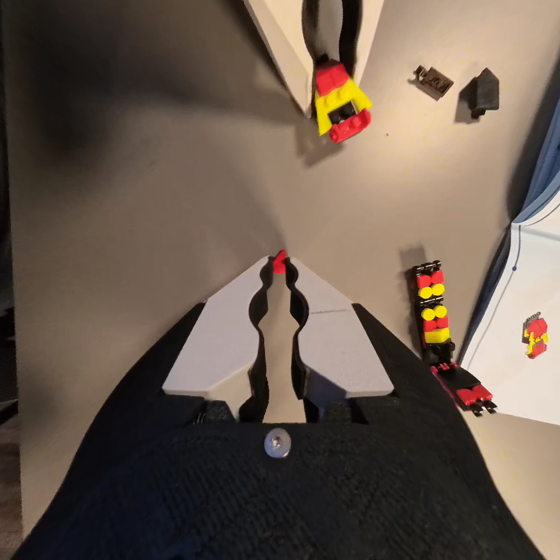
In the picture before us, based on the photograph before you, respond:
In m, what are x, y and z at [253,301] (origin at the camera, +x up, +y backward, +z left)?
(-0.009, -0.097, 0.011)

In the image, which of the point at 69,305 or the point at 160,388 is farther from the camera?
the point at 69,305

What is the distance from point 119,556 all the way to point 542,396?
26.9 cm

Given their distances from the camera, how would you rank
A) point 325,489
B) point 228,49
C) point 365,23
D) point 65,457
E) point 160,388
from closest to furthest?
1. point 325,489
2. point 160,388
3. point 365,23
4. point 228,49
5. point 65,457

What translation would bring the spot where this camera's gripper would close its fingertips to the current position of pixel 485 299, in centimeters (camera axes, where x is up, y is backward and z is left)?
(-2.7, -1.3, -14.6)

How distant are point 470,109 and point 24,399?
0.35m

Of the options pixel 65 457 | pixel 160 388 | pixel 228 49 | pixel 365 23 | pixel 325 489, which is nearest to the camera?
pixel 325 489

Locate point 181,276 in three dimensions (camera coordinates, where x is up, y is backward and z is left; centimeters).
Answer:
(0.3, -15.5, 6.5)

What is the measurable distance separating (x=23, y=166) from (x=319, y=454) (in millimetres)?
212

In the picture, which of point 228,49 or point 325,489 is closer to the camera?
point 325,489

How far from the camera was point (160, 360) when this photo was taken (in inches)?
2.87

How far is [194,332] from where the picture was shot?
8.3cm

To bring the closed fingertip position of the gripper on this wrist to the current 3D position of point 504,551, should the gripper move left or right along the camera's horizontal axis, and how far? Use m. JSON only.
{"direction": "right", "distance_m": 0.036}

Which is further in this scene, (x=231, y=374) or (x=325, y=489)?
(x=231, y=374)

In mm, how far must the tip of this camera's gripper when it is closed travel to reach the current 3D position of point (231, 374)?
95

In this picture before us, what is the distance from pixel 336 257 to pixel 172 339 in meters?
0.11

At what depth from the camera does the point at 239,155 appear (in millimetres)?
144

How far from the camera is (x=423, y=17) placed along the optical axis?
5.37 inches

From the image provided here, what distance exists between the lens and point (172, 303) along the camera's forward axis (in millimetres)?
157

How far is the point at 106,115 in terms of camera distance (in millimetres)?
137

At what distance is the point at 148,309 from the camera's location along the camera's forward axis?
0.515 feet

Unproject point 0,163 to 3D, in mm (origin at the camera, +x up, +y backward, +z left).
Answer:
(68, -138, 165)

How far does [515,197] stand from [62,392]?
0.33m

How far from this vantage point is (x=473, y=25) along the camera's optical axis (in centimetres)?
13.8

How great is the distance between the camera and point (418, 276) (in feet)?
0.49

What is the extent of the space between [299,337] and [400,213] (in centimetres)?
12.2

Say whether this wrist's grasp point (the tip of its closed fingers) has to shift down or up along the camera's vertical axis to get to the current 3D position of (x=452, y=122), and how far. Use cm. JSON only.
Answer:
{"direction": "up", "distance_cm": 8.5}
